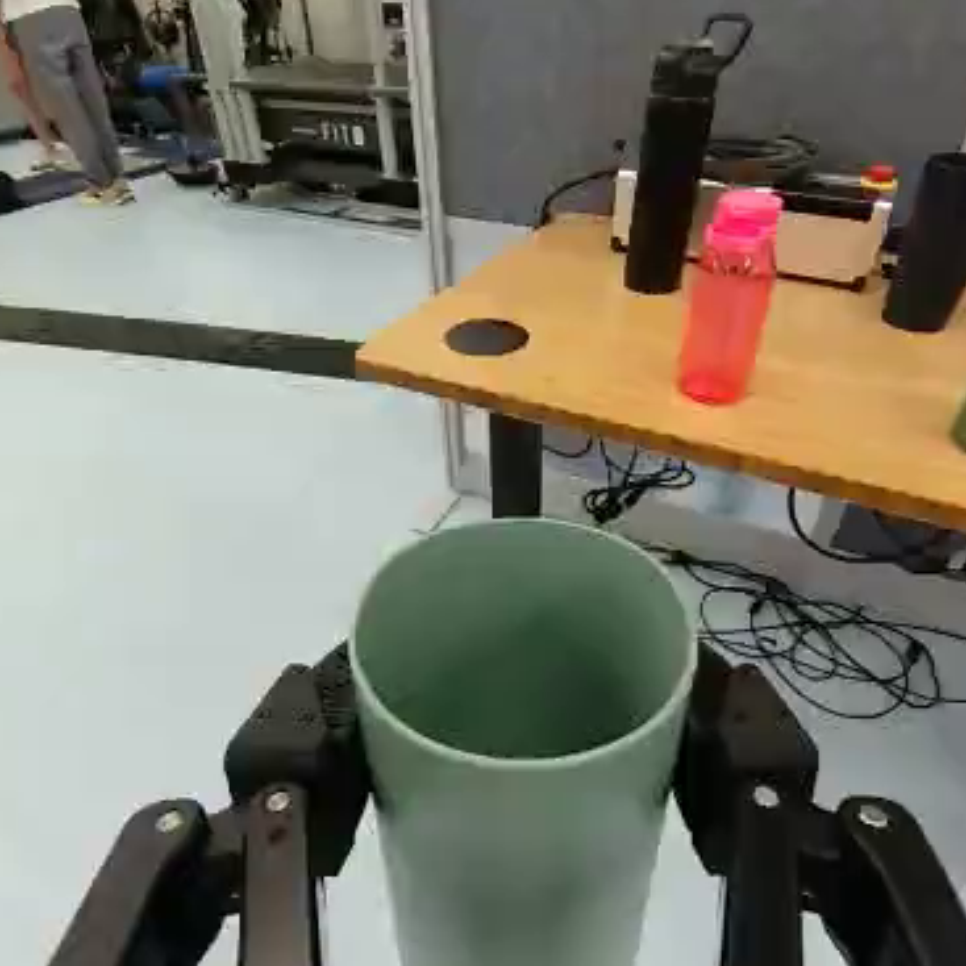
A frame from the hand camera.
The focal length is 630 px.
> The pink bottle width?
approximately 62mm
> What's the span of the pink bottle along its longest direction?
approximately 172mm
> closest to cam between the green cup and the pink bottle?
the green cup
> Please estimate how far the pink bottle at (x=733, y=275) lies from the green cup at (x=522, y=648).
approximately 428mm
